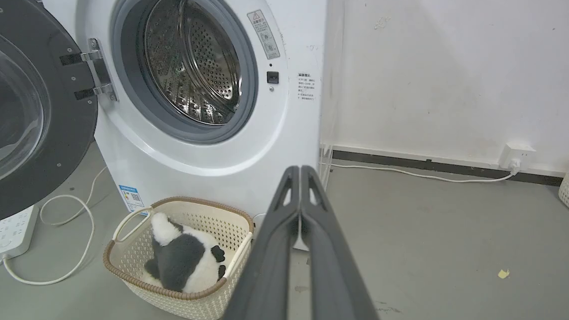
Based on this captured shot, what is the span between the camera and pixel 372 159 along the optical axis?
103.5 cm

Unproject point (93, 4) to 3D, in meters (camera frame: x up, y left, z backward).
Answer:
(0.315, 0.388, -0.492)

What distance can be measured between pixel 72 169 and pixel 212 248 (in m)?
0.362

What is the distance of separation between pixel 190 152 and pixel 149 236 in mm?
247

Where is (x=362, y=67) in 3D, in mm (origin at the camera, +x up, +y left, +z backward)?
(335, -282, -875)

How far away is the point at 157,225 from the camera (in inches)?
23.91

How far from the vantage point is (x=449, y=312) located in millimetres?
536

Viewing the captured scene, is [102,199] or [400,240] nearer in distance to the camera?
[400,240]

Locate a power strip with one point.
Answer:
(12, 234)

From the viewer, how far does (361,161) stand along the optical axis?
1.053 meters

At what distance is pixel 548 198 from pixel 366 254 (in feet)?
2.523

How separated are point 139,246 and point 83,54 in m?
0.456

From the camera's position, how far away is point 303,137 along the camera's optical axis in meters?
0.480

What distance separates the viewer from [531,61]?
0.718 m

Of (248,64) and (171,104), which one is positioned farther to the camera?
(171,104)

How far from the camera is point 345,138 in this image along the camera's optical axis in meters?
1.024

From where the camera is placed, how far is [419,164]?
0.991 m

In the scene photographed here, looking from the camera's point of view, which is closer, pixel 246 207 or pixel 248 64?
pixel 248 64
